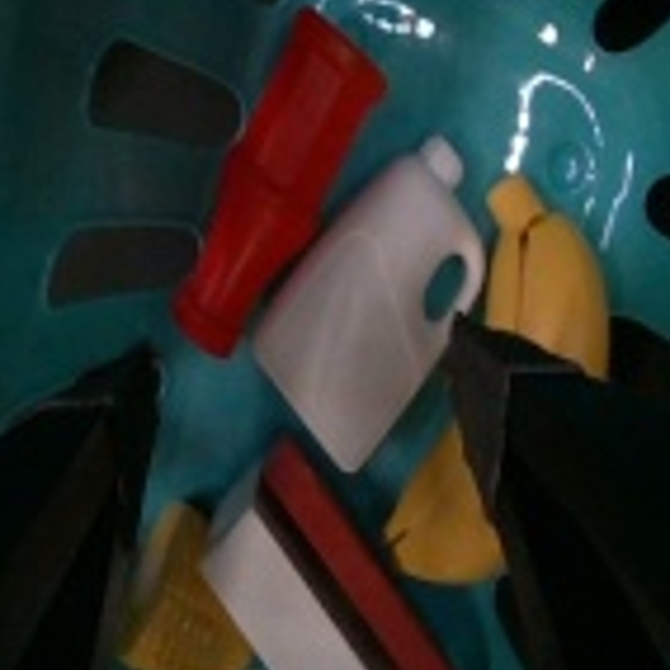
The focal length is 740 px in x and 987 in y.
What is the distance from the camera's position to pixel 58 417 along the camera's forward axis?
108 millimetres

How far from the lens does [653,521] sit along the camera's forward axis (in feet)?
0.279

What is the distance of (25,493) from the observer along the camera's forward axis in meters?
0.088

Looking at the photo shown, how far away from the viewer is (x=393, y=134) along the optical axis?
22.3 cm

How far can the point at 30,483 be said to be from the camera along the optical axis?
9.1cm

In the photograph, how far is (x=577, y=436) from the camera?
101 millimetres

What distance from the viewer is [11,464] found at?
3.72 inches
